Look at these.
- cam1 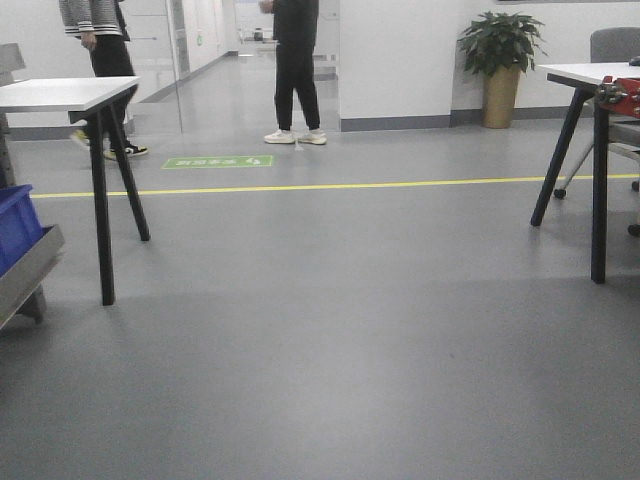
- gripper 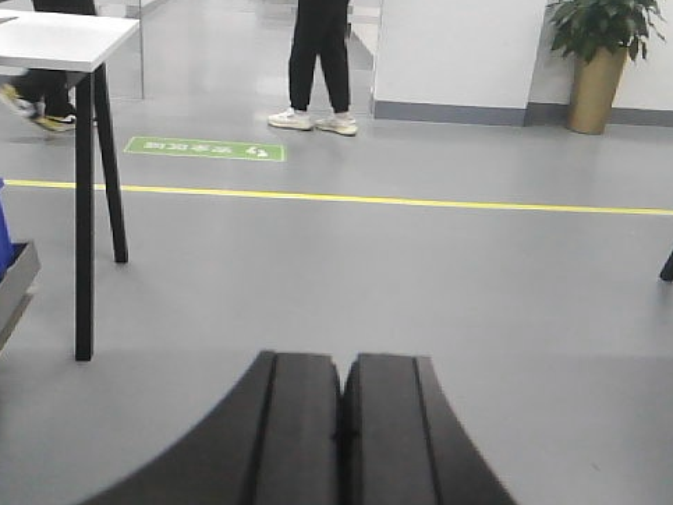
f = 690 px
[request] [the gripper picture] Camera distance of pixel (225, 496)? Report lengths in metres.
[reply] 0.08 m.
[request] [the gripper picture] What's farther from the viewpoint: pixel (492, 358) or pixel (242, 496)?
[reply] Pixel (492, 358).
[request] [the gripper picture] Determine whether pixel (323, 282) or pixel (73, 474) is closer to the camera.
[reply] Pixel (73, 474).
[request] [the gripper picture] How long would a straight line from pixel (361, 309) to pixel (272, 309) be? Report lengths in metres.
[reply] 0.26 m.
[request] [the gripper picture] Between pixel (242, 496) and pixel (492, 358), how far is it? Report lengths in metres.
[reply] 1.86 m.
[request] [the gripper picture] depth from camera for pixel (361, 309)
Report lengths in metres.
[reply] 2.04 m.
